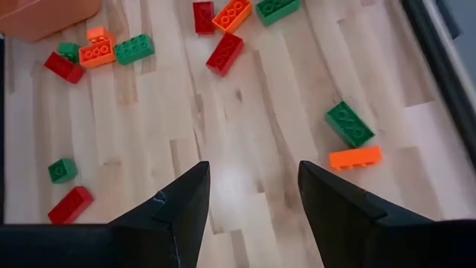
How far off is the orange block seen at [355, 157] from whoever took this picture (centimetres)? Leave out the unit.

31.1

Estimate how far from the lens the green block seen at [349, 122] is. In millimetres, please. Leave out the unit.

332

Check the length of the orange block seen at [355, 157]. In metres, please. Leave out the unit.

0.067

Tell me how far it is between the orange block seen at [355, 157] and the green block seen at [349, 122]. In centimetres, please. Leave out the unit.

5.0

